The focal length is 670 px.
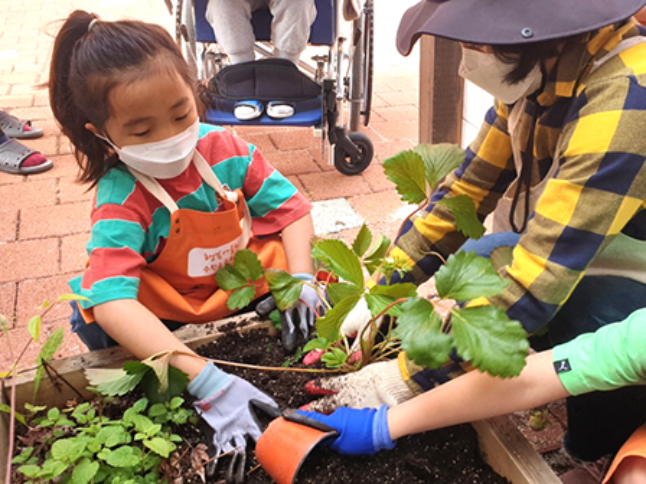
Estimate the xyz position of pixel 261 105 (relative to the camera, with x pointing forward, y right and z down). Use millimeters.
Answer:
(2551, -229, -513)

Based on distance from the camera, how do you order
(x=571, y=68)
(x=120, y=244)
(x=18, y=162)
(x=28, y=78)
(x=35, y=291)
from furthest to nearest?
(x=28, y=78)
(x=18, y=162)
(x=35, y=291)
(x=120, y=244)
(x=571, y=68)

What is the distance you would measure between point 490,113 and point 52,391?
1.00m

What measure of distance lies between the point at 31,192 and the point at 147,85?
1.83 m

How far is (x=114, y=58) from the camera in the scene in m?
1.23

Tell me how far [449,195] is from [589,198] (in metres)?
0.45

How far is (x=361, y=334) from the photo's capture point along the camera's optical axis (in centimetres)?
124

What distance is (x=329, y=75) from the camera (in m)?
2.74

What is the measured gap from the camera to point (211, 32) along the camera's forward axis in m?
2.80

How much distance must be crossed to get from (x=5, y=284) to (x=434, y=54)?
1.62 metres

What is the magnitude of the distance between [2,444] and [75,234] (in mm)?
1484

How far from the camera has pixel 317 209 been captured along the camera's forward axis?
8.51 ft

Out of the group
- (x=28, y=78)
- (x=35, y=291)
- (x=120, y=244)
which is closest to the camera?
(x=120, y=244)

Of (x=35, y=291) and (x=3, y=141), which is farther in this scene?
(x=3, y=141)

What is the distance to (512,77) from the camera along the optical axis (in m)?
1.05

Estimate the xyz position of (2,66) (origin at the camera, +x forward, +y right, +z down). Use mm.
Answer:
(4453, -2054, -1125)

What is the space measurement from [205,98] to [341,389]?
4.49ft

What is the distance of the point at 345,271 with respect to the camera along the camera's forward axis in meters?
1.08

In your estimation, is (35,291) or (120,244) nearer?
(120,244)

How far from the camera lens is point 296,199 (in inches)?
60.4

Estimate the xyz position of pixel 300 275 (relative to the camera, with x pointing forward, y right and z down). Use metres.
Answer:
(1.43, -0.05, 0.07)

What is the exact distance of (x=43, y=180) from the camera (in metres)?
2.94

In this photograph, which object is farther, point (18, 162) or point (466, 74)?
point (18, 162)
